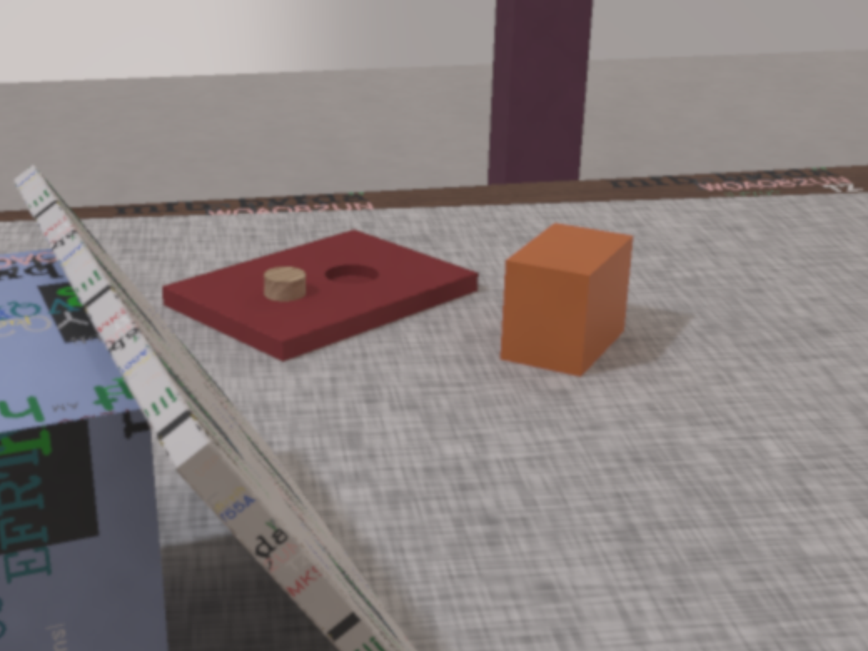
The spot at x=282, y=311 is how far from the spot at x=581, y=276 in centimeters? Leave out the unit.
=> 12.2
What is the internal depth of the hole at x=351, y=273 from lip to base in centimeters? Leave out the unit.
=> 0.5
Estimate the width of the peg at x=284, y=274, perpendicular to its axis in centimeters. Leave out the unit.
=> 1.7
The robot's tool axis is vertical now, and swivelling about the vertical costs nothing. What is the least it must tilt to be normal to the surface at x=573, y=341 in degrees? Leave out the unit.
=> 90
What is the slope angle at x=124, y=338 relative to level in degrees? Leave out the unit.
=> 33
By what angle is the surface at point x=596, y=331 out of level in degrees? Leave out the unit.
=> 90
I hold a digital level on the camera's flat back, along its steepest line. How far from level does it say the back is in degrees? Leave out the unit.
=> 67
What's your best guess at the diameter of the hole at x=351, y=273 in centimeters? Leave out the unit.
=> 2.4
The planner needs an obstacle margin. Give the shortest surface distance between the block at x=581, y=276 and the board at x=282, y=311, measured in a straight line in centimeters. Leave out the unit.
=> 3.9
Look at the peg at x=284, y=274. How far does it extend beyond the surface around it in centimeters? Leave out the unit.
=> 0.9
